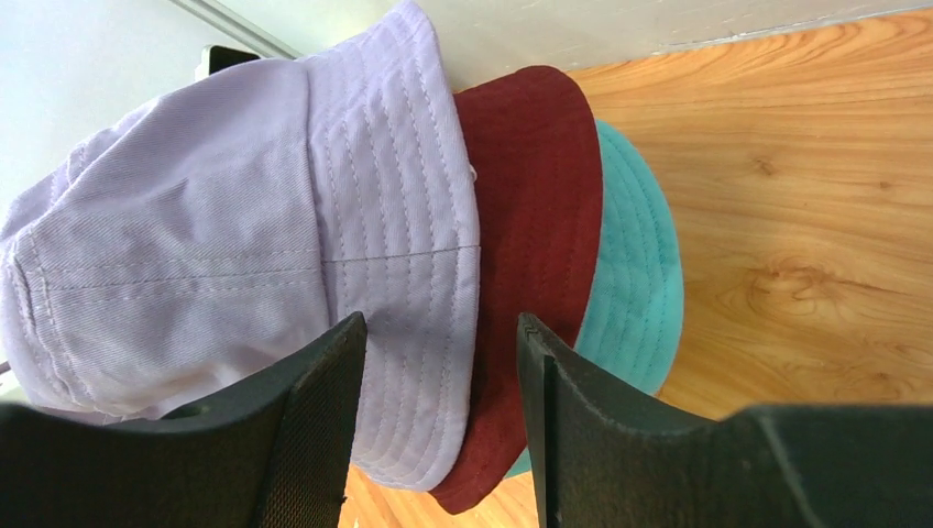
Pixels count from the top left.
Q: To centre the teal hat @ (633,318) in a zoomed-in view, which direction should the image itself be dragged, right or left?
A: Left.
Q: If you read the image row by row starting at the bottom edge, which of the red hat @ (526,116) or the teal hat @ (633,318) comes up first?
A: The teal hat.
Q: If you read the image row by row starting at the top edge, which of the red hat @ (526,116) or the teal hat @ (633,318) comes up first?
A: The red hat.
